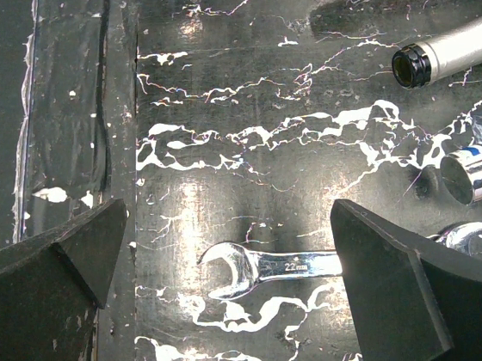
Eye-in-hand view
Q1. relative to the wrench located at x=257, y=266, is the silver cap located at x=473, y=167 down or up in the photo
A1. Up

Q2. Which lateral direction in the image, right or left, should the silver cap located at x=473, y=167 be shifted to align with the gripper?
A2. Left

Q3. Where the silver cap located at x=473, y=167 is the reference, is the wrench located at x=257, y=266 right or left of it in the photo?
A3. Left

